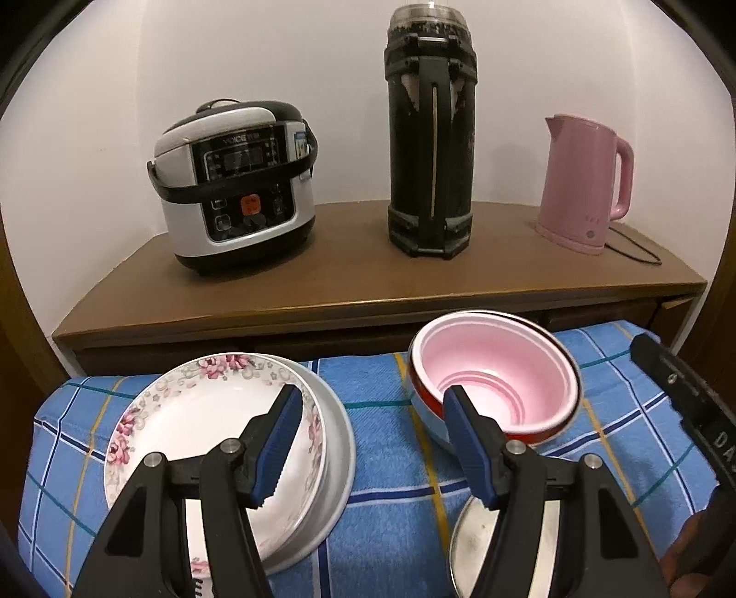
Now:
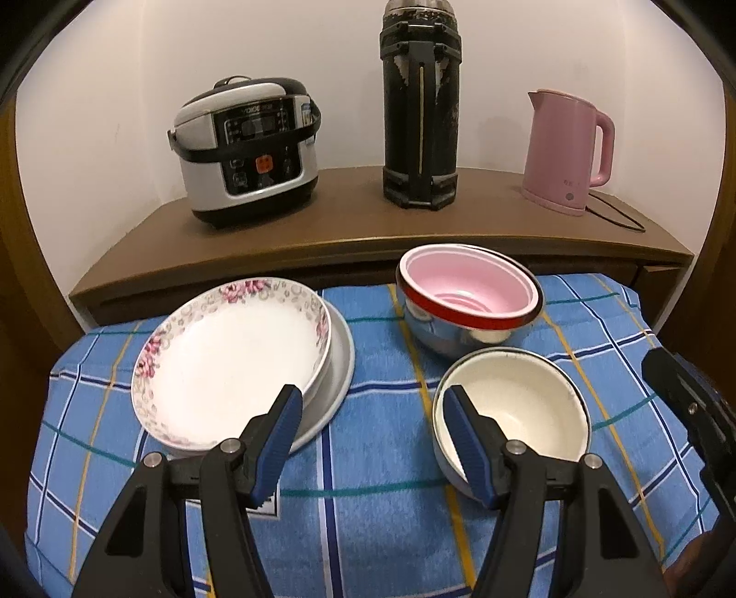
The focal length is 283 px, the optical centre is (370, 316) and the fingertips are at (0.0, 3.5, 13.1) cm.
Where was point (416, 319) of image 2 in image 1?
[429, 412]
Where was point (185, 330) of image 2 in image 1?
[161, 407]
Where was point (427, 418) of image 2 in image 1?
[439, 531]
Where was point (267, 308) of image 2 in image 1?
[251, 390]
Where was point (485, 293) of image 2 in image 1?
[511, 372]
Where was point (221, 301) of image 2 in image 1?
[200, 376]
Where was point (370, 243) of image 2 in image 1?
[374, 306]
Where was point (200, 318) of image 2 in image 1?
[177, 394]
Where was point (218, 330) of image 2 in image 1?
[195, 412]
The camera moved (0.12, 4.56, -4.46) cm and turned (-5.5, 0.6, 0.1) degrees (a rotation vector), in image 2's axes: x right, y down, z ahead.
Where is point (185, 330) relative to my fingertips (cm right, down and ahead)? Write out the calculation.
Match in image 1: (161, 407)
Lens distortion: too large to triangulate
Estimated depth ≈ 22.9 cm
Right of the camera ≈ -17.7 cm
Down from the camera ≈ 1.4 cm
From the fingertips = (right, down, depth) − fingertips = (-17.7, 1.4, 22.9) − (0.0, 3.5, 13.1) = (-17.7, -2.1, 9.8) cm
Between the fingers? no
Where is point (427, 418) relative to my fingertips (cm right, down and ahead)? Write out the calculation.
Match in image 1: (439, 531)
Lens distortion: too large to triangulate
Estimated depth ≈ 19.0 cm
Right of the camera ≈ 4.1 cm
Down from the camera ≈ 7.3 cm
From the fingertips = (right, down, depth) − fingertips = (4.1, 7.3, 19.0) − (0.0, 3.5, 13.1) = (4.1, 3.8, 5.9) cm
Between the fingers? no
